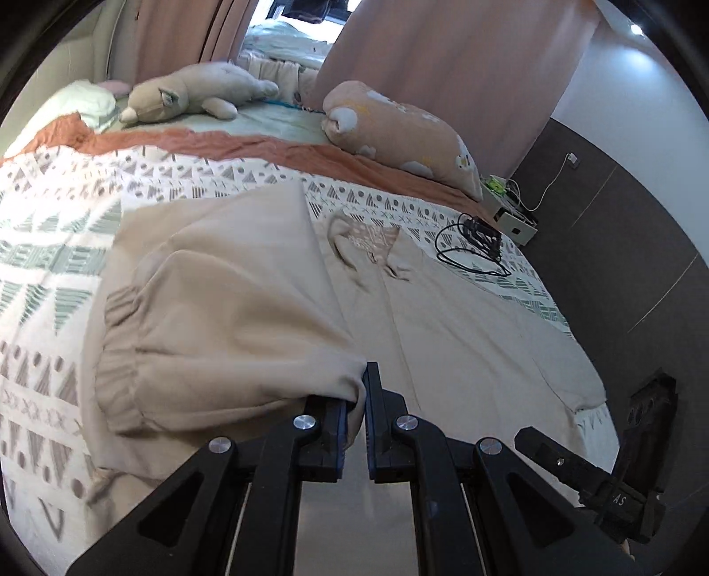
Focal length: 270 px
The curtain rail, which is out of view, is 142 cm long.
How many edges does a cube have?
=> 12 edges
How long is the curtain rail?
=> The curtain rail is 142 cm long.
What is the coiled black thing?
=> A cable
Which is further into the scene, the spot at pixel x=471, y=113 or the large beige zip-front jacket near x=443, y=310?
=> Of the pair the spot at pixel x=471, y=113 and the large beige zip-front jacket near x=443, y=310, the one farther out is the spot at pixel x=471, y=113.
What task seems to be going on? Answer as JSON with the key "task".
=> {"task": "folding a garment"}
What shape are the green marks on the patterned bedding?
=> Triangles
